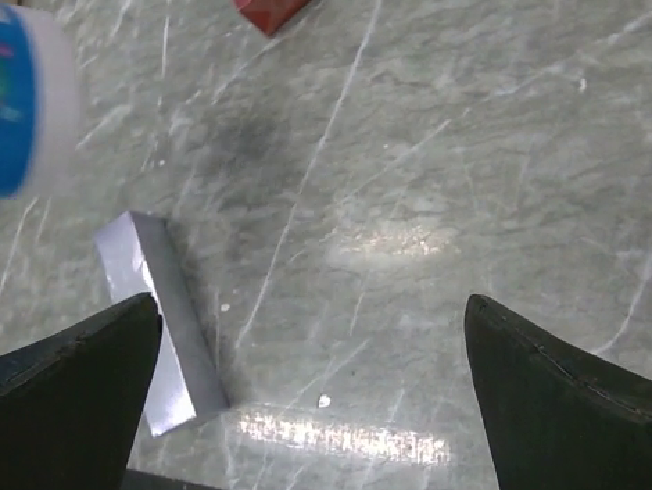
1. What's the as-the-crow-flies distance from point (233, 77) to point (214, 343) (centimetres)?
about 21.5 centimetres
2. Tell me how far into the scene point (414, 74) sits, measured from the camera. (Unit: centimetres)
about 37.9 centimetres
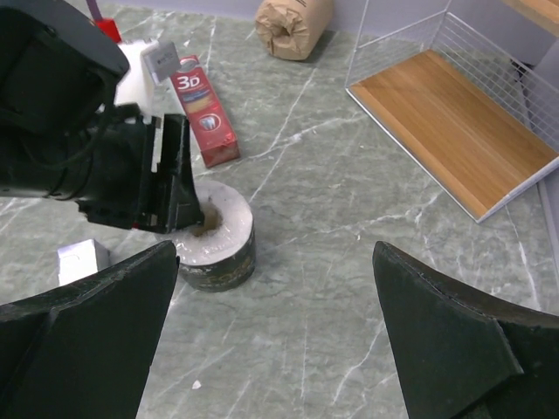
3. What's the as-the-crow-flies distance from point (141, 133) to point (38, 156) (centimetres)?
about 7.8 centimetres
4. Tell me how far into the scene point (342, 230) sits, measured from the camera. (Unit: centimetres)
about 46.5 centimetres
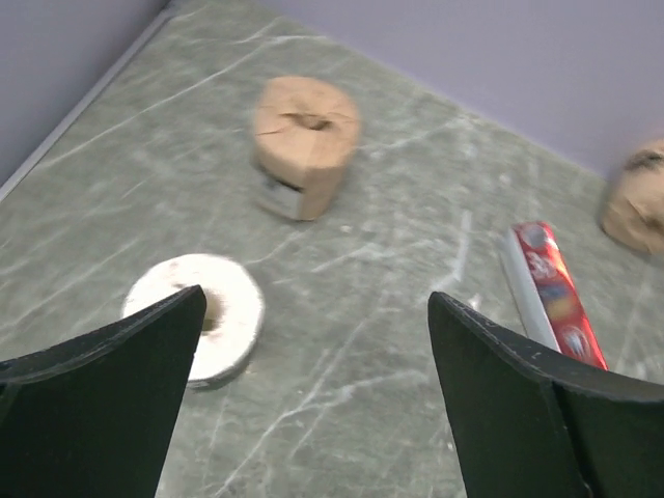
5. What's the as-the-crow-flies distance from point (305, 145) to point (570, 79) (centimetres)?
about 38.7 centimetres
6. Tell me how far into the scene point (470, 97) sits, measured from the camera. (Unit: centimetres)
about 58.8 centimetres
